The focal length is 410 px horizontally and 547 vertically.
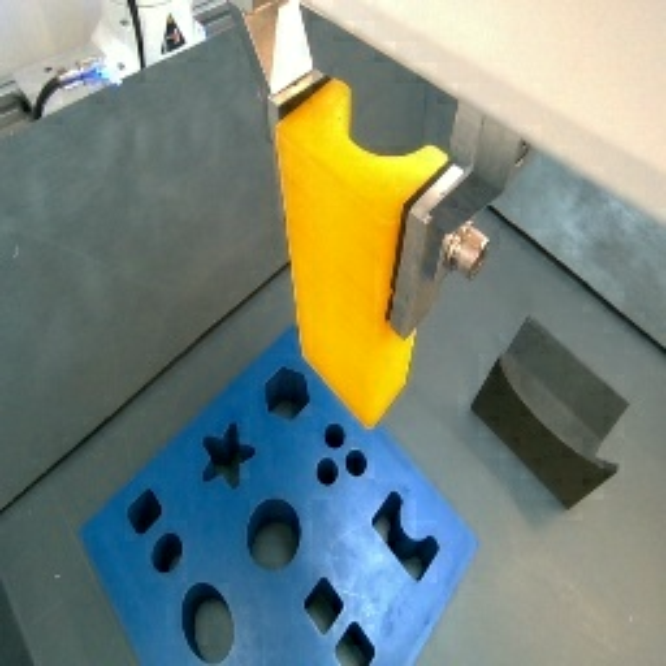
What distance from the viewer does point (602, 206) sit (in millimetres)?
482

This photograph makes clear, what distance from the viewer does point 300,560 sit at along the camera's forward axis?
31.4 centimetres

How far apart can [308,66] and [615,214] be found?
0.489m

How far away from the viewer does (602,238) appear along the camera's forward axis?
496 mm

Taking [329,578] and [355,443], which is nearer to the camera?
[329,578]

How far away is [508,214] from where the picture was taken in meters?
0.581

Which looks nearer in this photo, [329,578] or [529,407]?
[329,578]

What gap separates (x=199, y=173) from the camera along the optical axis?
0.434m

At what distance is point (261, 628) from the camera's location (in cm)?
29.2

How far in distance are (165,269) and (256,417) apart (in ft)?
0.528

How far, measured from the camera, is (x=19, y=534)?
1.162 feet

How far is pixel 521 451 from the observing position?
1.354ft

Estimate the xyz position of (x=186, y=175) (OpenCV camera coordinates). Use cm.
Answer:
(-14.6, -12.6, 42.6)

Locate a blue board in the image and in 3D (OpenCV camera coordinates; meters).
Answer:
(271,511), at (-0.046, 0.114, 0.351)

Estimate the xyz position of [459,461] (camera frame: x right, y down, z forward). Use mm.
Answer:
(136, 96, 414)

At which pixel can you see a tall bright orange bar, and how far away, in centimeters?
(347, 248), 12.7 centimeters

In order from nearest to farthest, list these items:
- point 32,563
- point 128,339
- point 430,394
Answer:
point 32,563, point 128,339, point 430,394

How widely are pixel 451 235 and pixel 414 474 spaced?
271 millimetres

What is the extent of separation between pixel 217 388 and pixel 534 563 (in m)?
0.334
